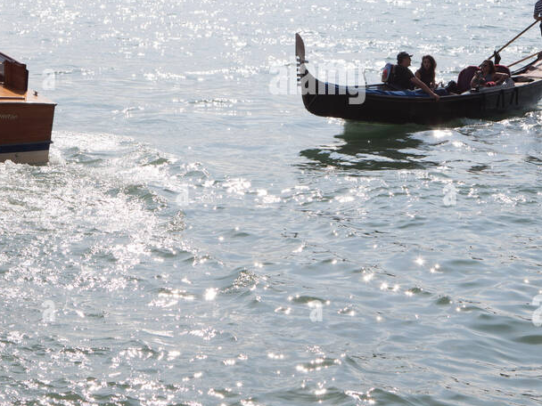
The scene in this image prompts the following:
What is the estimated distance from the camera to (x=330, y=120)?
19554 millimetres

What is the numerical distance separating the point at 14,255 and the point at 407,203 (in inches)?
204

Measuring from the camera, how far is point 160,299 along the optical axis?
29.1 feet

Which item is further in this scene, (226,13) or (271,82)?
(226,13)

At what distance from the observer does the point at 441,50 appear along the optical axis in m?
35.7

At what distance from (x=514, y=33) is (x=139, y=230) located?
35.0 m

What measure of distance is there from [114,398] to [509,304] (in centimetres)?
375

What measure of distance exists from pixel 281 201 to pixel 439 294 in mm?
3883

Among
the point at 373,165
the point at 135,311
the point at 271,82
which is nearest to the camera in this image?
the point at 135,311

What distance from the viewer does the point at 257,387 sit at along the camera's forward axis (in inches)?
283

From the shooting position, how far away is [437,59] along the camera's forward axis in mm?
33094

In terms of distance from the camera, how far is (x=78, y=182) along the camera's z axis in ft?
42.1

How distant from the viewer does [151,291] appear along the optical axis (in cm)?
905

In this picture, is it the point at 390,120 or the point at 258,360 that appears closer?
the point at 258,360

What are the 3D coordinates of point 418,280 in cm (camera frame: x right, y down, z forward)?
(134, 71, 980)

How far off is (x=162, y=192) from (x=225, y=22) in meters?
33.5

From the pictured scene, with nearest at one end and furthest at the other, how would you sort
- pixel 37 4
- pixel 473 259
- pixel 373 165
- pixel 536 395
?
pixel 536 395
pixel 473 259
pixel 373 165
pixel 37 4

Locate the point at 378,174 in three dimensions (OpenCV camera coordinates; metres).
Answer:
(1.49, -0.40, 14.88)

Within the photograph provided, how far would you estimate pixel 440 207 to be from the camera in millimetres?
12909

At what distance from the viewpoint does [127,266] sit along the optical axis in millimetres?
9681

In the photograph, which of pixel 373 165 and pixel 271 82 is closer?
pixel 373 165

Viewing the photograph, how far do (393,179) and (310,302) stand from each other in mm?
5798

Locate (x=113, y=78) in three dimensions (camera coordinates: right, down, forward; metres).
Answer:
(-3.65, -2.89, 24.97)
